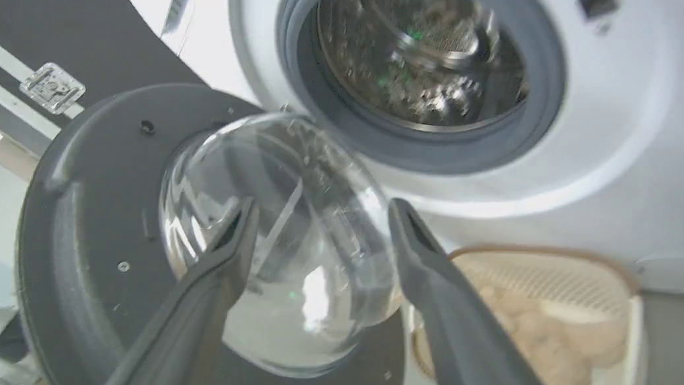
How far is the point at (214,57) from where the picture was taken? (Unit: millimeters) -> About 449mm.
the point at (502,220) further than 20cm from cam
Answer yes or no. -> Yes
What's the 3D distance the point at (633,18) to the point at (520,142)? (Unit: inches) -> Close to 5.9in.
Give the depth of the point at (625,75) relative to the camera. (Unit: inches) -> I'd estimate 10.1in.
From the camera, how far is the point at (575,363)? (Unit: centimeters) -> Maybe 49.2cm.
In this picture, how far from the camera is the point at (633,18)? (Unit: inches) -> Maybe 8.9in.
